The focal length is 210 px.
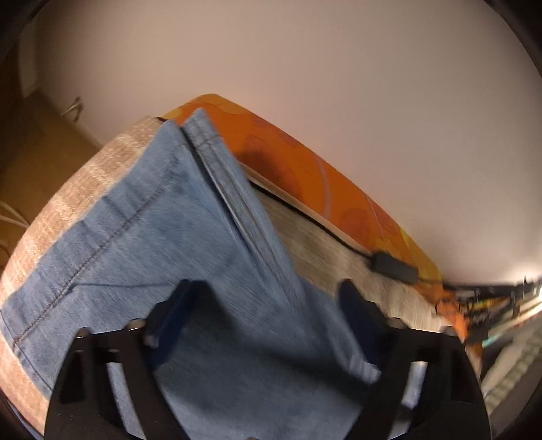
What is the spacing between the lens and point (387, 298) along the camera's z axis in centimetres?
18.3

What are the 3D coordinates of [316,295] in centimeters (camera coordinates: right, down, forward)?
(3.1, 4.5, 13.3)

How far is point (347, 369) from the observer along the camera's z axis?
121mm

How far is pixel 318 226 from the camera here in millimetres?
177

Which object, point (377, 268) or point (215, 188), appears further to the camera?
point (377, 268)

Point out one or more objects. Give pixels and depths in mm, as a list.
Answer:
- orange cloth (305,176): 200 mm
- inline switch (393,266): 178 mm

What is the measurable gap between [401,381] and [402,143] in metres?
0.197

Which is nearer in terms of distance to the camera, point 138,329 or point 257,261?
point 138,329

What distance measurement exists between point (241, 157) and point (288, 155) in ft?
0.170

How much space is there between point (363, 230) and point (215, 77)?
0.769 feet

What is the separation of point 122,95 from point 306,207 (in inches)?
14.52

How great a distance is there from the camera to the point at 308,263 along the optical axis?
157 millimetres

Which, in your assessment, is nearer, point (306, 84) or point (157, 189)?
point (157, 189)

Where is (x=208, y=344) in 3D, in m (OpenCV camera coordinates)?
(-0.033, 0.063, 0.099)

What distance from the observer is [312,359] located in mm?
116

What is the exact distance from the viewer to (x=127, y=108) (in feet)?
0.883

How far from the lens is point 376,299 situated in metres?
0.175

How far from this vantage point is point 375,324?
66mm
